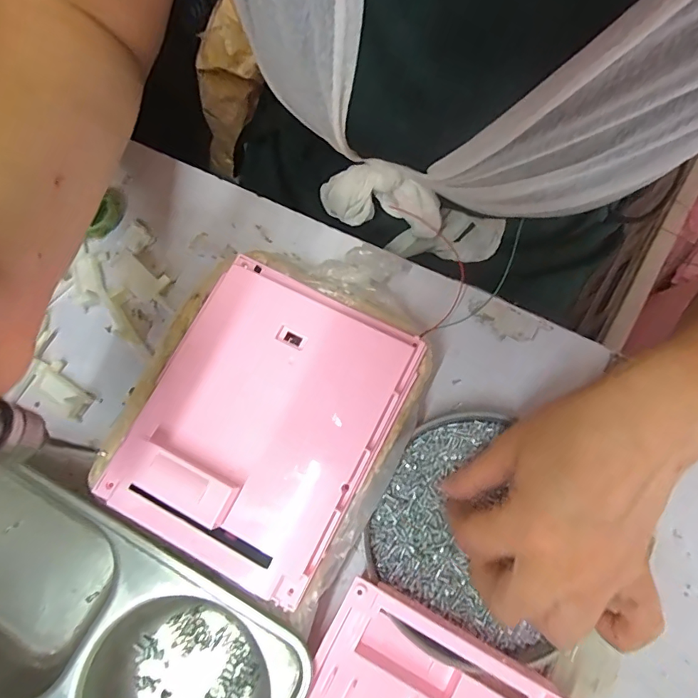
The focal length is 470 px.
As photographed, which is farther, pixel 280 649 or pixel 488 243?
pixel 488 243

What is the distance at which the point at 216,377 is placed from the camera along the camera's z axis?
26.3cm

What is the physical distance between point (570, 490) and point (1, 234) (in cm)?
25.7

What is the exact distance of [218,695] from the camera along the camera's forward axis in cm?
26.9

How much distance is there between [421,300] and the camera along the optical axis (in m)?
0.329

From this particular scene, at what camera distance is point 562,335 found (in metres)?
0.323

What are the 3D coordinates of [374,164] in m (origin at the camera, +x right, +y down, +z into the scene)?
(0.018, -0.128, 0.327)

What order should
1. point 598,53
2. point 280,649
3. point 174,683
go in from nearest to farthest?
point 598,53
point 280,649
point 174,683

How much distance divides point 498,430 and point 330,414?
0.109m

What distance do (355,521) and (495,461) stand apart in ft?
0.273

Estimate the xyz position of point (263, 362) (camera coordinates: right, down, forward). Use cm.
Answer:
(-4.8, 0.7, 26.4)

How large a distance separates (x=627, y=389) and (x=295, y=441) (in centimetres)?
16.4

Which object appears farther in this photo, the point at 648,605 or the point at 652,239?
the point at 652,239

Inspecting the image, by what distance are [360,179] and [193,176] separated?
0.129m

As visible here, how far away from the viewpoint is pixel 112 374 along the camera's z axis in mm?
321

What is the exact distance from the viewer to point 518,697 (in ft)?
0.807

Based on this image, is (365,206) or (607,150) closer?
(607,150)

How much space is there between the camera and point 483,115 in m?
0.232

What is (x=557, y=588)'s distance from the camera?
8.70 inches

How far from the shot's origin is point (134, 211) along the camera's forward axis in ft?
1.151

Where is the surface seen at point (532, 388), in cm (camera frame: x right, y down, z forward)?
(12.1, 2.6, 31.0)

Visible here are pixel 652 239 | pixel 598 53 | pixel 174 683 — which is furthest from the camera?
pixel 652 239

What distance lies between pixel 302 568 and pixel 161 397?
0.391 feet
